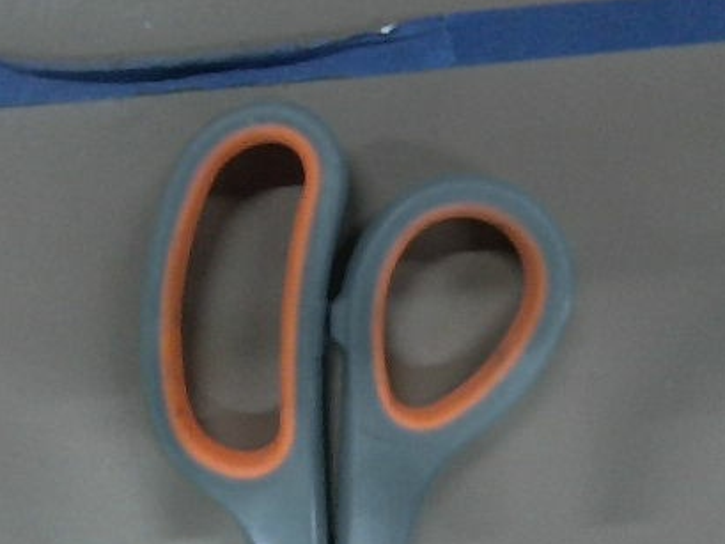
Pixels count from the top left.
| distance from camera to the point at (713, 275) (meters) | 0.166 |
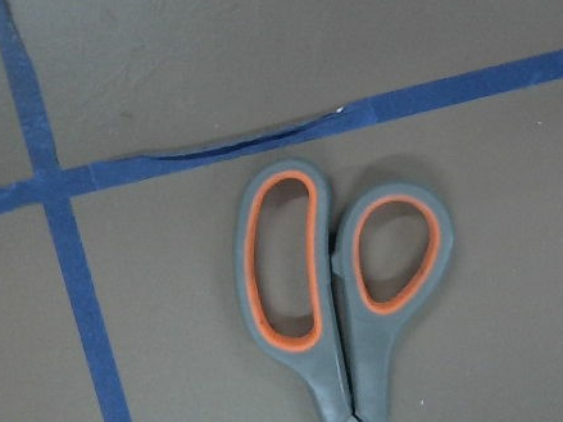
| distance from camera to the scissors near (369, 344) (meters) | 0.211 |
